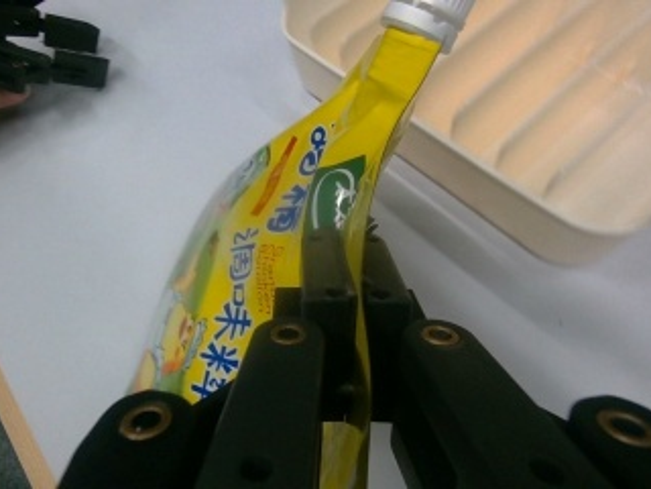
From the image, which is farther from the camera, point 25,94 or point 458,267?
point 25,94

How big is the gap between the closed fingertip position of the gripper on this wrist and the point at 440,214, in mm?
159

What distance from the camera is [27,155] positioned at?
0.320 meters

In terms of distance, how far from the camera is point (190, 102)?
12.91 inches

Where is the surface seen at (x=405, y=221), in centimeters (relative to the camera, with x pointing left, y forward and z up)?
(-4.5, 25.7, 1.3)

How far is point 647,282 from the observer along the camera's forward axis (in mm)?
227

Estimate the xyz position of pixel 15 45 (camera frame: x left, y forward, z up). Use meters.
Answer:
(0.215, 0.290, 0.138)

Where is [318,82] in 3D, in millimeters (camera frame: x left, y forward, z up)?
(5, 276, 101)

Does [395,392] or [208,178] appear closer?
[395,392]

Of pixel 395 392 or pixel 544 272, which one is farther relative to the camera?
pixel 544 272

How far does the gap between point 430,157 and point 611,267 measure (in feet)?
0.346

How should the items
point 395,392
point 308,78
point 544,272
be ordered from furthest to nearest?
point 308,78, point 544,272, point 395,392

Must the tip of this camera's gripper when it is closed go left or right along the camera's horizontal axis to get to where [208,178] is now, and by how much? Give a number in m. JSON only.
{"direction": "left", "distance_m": 0.079}

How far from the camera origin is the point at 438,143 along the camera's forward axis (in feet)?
0.725

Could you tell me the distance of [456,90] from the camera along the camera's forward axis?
0.285 m

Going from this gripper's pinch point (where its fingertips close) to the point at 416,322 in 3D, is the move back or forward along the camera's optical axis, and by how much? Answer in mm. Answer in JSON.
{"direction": "back", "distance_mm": 36}

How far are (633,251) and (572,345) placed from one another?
0.203 feet

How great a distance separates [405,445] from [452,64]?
0.258 metres

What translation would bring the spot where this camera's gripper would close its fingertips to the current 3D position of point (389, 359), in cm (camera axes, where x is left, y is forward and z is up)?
(-1.1, -3.1, -1.5)

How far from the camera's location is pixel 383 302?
0.082 metres

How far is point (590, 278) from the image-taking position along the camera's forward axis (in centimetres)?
23.0

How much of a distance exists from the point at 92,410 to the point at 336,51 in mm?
246

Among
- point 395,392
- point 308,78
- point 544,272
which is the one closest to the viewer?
point 395,392

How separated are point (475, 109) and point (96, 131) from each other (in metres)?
0.270

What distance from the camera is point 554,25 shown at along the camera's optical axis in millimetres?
279

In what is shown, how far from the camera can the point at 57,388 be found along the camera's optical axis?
0.760 feet

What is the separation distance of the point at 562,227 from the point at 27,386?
11.16 inches
